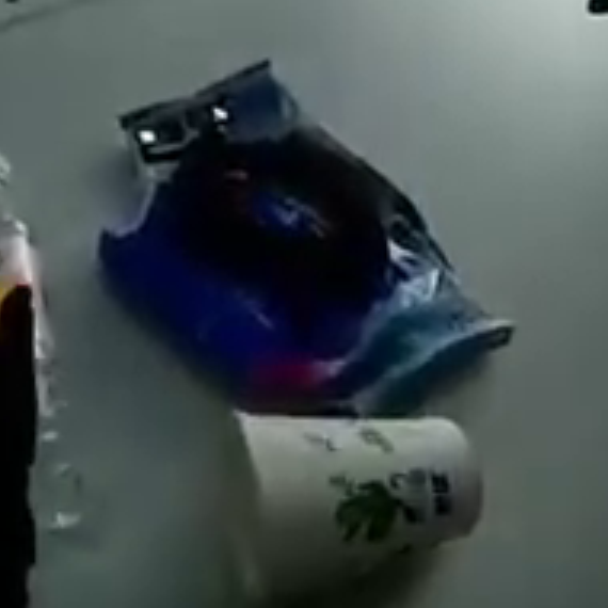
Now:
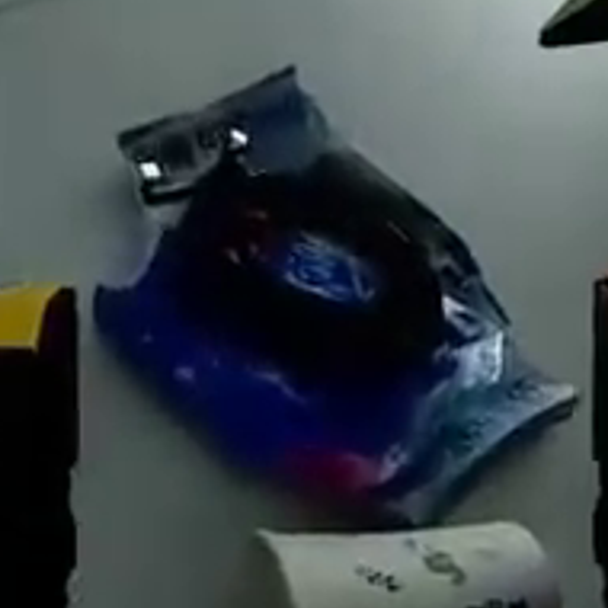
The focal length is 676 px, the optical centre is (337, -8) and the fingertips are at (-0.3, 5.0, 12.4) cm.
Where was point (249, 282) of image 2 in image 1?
[228, 226]
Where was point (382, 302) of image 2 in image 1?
[337, 244]
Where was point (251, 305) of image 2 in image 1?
[229, 244]
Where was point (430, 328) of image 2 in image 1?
[376, 265]
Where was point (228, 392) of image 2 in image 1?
[209, 310]
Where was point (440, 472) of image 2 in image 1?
[381, 375]
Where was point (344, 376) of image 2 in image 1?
[303, 299]
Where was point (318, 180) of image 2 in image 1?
[288, 149]
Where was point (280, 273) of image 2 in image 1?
[254, 220]
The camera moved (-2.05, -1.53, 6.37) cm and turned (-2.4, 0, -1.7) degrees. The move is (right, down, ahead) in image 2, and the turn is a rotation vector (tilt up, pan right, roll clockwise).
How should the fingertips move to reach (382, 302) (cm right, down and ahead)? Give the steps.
Same point in image 1: (337, 244)
Lens distortion: too large to triangulate
Depth by eye ≈ 23.1 cm
Right of the camera ≈ 1.7 cm
Down from the camera ≈ 11.5 cm
Offset = (right, down, depth) − fingertips = (1.7, 11.5, 23.1) − (-0.3, 5.0, 12.4) = (2.0, 6.5, 10.7) cm
Would the fingertips close on that exact spot? no
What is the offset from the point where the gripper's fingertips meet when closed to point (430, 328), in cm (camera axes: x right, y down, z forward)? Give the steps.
Same point in image 1: (376, 265)
Lens distortion: too large to triangulate
Depth by eye ≈ 22.6 cm
Right of the camera ≈ 3.5 cm
Down from the camera ≈ 12.4 cm
Offset = (right, down, depth) − fingertips = (3.5, 12.4, 22.6) − (-0.3, 5.0, 12.4) = (3.8, 7.4, 10.2) cm
Would the fingertips close on that exact spot? no
